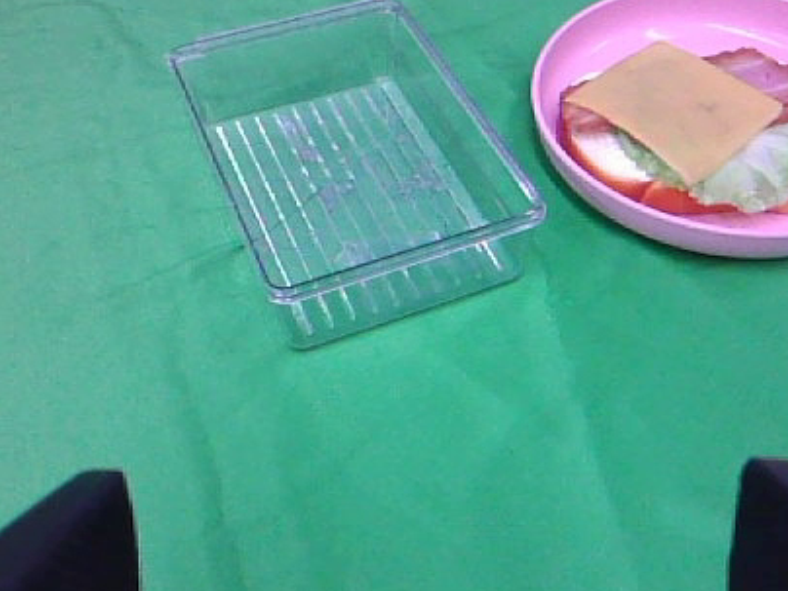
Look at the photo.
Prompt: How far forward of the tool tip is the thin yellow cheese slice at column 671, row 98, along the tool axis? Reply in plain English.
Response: 16 inches or so.

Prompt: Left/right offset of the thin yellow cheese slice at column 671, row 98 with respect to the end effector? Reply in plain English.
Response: My estimate is 5 inches right.

